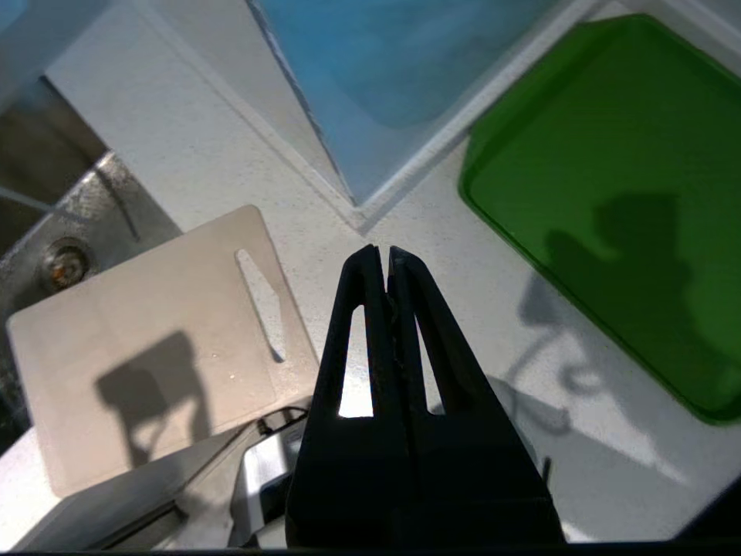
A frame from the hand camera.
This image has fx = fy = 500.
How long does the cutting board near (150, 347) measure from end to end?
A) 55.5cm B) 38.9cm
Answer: B
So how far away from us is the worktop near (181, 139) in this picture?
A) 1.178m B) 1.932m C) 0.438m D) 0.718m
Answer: D
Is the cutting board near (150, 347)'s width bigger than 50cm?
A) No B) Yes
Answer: A
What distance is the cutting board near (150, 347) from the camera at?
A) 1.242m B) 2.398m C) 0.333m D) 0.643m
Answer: D
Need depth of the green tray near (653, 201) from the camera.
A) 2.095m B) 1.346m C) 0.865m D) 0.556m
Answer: D
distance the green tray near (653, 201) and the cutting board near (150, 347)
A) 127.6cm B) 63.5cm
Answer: B
